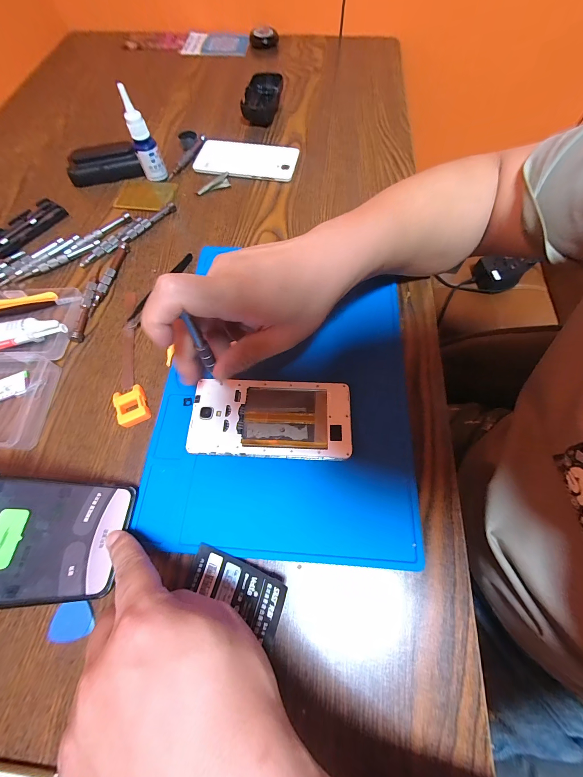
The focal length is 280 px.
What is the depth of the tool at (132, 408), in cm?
25.8
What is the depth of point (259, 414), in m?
0.246
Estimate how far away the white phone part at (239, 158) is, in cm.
40.7
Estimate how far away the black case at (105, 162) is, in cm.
39.2
